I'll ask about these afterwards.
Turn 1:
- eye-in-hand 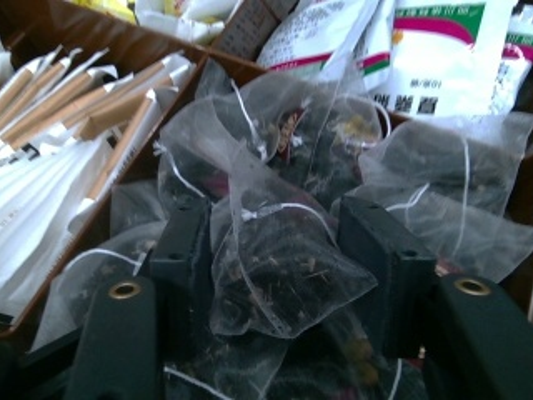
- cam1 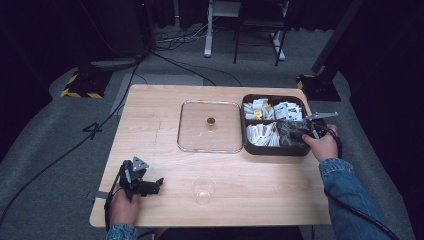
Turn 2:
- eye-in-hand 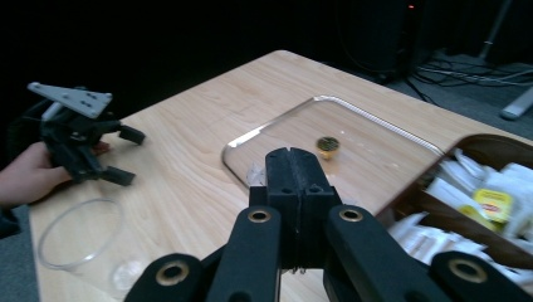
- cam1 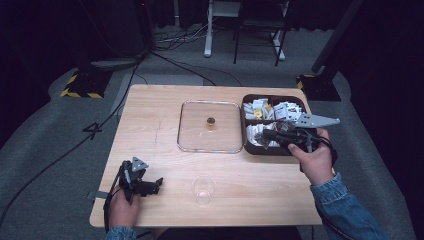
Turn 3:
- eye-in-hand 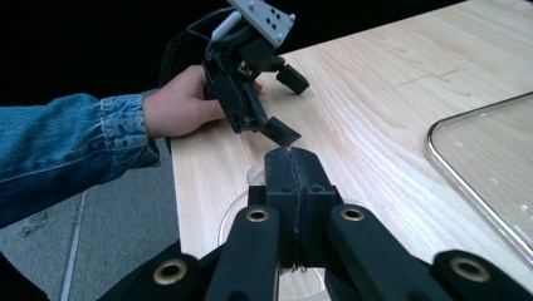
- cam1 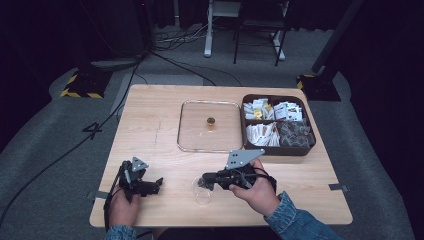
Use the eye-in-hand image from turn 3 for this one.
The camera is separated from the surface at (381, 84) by 35 centimetres.
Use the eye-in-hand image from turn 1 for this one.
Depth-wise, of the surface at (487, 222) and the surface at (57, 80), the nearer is the surface at (487, 222).
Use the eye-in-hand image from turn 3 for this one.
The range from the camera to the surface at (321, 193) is 8 centimetres.
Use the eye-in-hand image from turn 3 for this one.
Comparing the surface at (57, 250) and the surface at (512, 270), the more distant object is the surface at (57, 250).
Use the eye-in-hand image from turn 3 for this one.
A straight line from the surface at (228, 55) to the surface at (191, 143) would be 12 centimetres long.
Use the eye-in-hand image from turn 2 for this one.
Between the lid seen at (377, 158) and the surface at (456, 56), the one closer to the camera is the lid seen at (377, 158).
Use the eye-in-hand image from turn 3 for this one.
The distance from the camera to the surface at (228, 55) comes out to 27 centimetres.
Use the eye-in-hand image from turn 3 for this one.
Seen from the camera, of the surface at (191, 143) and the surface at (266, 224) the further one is the surface at (191, 143).
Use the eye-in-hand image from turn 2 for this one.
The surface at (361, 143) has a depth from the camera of 41 centimetres.
